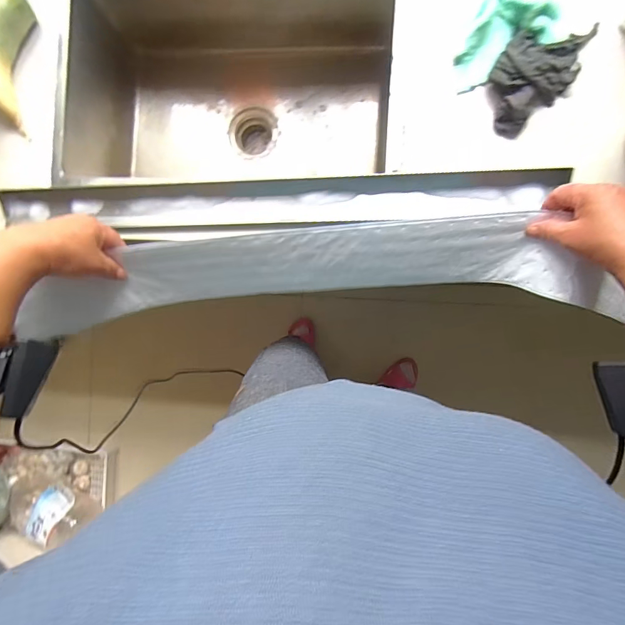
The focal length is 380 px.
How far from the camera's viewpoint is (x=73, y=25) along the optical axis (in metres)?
0.685

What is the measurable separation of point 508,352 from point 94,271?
1154 mm

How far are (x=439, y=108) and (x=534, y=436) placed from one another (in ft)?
1.787

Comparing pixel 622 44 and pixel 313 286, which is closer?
pixel 313 286

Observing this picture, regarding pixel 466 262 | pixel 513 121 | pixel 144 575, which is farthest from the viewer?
pixel 513 121

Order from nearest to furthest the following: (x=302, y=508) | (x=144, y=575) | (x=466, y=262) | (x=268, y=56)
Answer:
(x=144, y=575)
(x=302, y=508)
(x=466, y=262)
(x=268, y=56)

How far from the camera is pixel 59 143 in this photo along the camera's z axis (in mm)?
674

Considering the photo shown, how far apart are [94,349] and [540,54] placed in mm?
1553

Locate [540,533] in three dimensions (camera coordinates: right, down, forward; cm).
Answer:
(10.9, 10.6, 18.2)

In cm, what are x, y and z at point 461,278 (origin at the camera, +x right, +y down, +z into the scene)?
(19.6, -4.4, 51.4)

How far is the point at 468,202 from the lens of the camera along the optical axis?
602 millimetres

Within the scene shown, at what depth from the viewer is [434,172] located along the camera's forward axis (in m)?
0.614

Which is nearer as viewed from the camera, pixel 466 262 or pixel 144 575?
pixel 144 575

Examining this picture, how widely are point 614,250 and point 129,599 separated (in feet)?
1.511

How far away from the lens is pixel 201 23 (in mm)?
800

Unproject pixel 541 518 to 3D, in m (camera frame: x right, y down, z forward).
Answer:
(0.113, 0.103, 0.189)

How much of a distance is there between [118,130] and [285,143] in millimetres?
359

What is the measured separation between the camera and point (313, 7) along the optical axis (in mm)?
753

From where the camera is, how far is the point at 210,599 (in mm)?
143

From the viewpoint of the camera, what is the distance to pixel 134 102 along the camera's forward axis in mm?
875

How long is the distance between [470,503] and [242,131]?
89.1cm

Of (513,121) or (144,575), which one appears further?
(513,121)

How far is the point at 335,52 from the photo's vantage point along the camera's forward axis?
2.673 feet
